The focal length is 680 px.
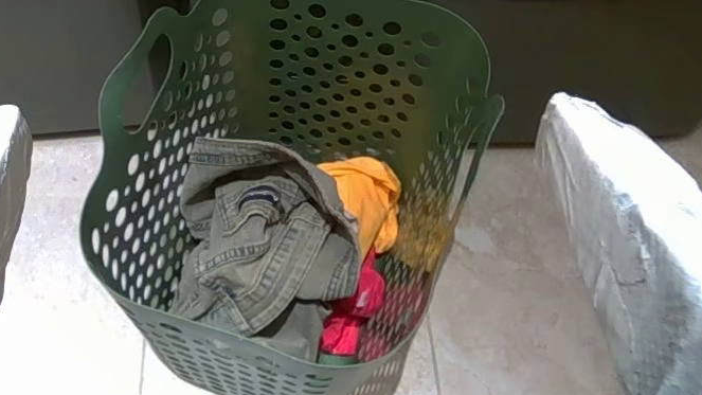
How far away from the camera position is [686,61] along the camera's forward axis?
2.893ft

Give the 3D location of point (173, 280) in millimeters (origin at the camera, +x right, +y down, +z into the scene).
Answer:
(-206, 95, 771)

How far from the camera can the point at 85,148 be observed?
910mm

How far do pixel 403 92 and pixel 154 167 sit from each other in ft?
0.975

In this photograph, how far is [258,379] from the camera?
60.2cm

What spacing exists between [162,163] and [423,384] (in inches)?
15.49

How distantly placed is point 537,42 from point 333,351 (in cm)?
42.0

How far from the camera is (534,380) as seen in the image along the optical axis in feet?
2.758

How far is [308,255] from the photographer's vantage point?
2.329 feet

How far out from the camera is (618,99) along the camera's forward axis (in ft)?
3.037

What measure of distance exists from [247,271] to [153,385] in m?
0.202

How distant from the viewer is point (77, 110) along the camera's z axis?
86.8 centimetres

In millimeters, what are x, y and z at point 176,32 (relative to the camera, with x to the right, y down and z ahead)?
(-164, -155, 614)

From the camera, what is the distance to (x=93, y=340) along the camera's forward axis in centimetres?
78.3

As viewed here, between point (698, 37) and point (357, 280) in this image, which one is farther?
point (698, 37)

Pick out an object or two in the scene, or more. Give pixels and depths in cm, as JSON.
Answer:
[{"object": "yellow-orange garment", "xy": [369, 192], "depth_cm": 81.0}, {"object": "basket", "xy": [311, 38], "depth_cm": 74.7}]
